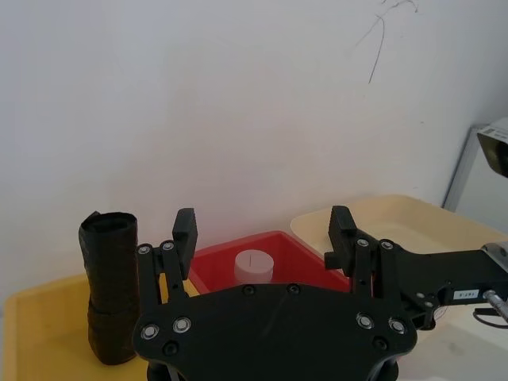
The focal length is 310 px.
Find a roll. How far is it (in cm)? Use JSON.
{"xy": [112, 286], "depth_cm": 29.8}
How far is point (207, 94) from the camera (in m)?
0.41
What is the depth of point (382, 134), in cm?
62.8
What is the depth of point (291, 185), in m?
0.56
